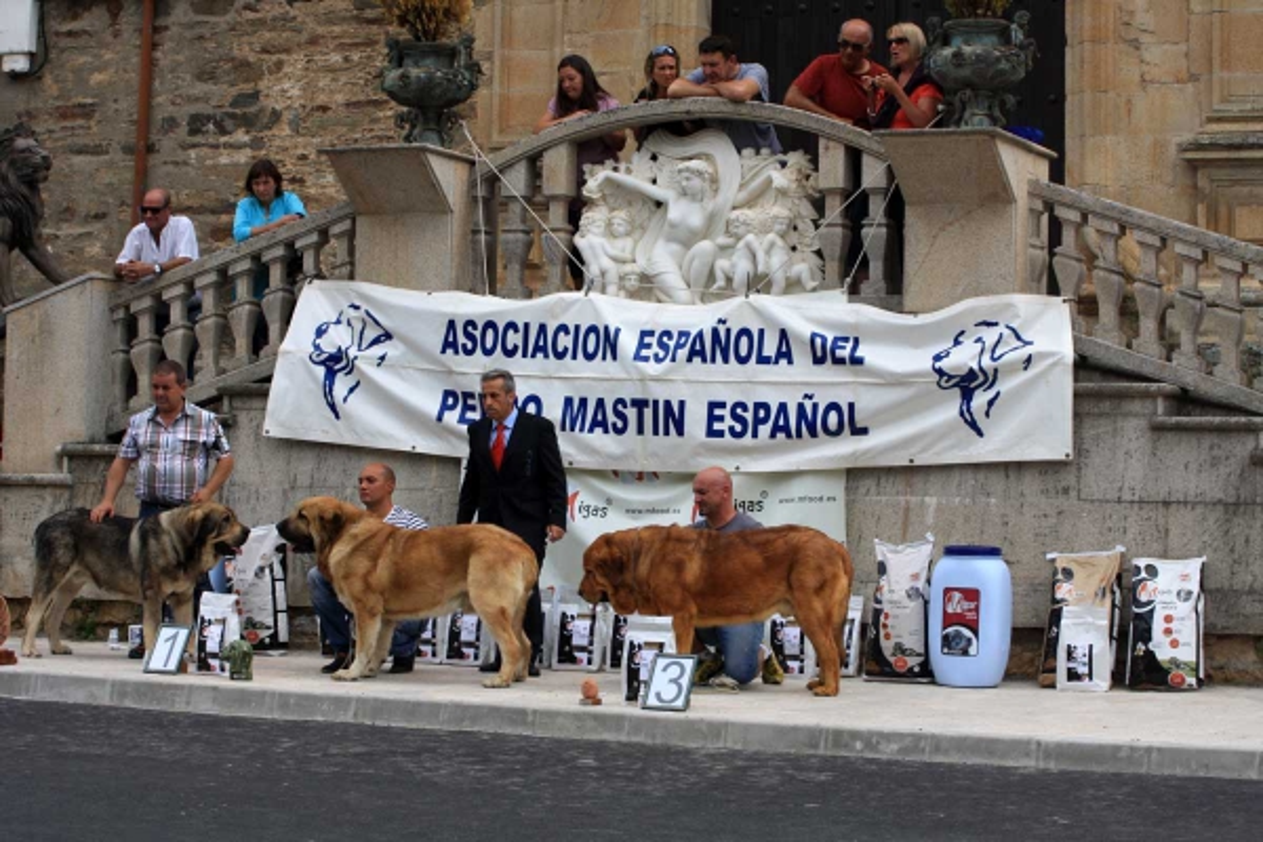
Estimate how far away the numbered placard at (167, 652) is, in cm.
1378.1
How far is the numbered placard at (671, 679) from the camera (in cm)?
1230.5
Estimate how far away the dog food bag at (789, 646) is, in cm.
1465.6
